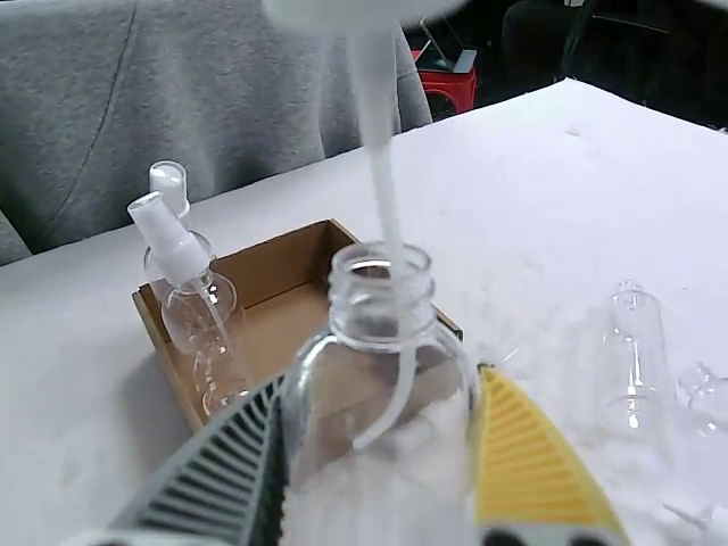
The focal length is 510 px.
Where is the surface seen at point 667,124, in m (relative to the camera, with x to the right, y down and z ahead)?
(0.360, -0.179, 0.615)

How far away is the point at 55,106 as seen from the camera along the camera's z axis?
42.1 cm

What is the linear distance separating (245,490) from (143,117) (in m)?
0.448

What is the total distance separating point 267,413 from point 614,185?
505mm

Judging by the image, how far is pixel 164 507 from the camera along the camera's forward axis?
0.255ft

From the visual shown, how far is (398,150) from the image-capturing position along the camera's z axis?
0.597 m

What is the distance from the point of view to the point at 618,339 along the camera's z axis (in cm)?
35.6

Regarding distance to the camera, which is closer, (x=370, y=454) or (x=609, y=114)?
(x=370, y=454)

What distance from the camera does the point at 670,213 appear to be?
471 millimetres

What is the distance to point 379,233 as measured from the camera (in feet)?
1.542

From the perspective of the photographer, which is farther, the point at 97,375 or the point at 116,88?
the point at 116,88

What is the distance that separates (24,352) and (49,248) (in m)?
0.146

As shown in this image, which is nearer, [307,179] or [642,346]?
[642,346]

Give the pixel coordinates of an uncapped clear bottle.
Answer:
(382, 342)

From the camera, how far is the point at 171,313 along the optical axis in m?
0.277

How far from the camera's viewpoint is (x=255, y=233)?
1.574ft

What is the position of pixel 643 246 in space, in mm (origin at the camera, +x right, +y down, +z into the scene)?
(234, -24, 435)

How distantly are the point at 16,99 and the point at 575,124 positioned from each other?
0.578 m
